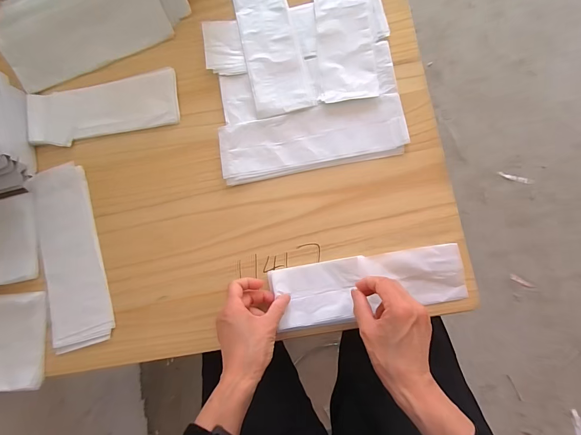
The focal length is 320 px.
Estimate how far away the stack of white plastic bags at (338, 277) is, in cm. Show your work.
Opposite edges: (275, 295), (463, 264)
True span ≈ 25.2 cm
Span in the image = √((463 − 275)² + (295 − 264)²) = 191 px
Depth = focal length × true span ÷ span in the image = 320 × 25.2 ÷ 191 = 42.2 cm
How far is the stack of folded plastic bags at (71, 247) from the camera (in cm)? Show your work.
Opposite edges: (57, 166), (85, 347)
True span ≈ 26.9 cm
Span in the image = √((85 − 57)² + (347 − 166)²) = 183 px
Depth = focal length × true span ÷ span in the image = 320 × 26.9 ÷ 183 = 47.0 cm
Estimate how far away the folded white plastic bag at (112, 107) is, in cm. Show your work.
Opposite edges: (27, 124), (177, 95)
True span ≈ 23.1 cm
Span in the image = √((177 − 27)² + (124 − 95)²) = 153 px
Depth = focal length × true span ÷ span in the image = 320 × 23.1 ÷ 153 = 48.3 cm
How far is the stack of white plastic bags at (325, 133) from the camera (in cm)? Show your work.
Opposite edges: (220, 157), (406, 121)
True span ≈ 26.8 cm
Span in the image = √((406 − 220)² + (157 − 121)²) = 189 px
Depth = focal length × true span ÷ span in the image = 320 × 26.8 ÷ 189 = 45.4 cm
